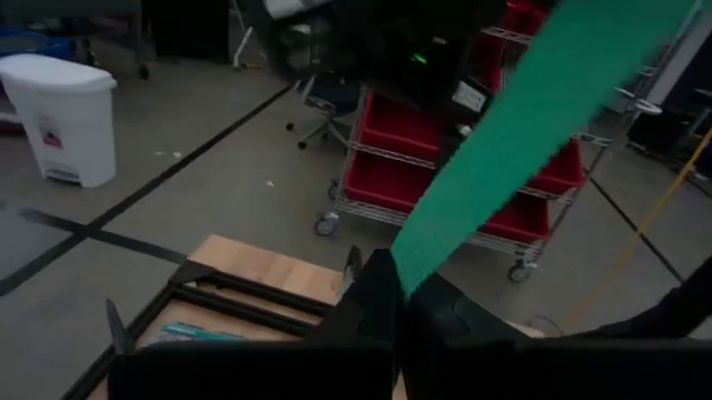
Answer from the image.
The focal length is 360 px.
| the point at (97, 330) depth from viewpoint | 1346 millimetres |
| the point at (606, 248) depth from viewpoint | 2719 millimetres |
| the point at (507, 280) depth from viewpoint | 2128 millimetres |
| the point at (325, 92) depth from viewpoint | 2904 millimetres |
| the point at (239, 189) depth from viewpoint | 2347 millimetres |
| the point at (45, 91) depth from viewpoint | 1688 millimetres |
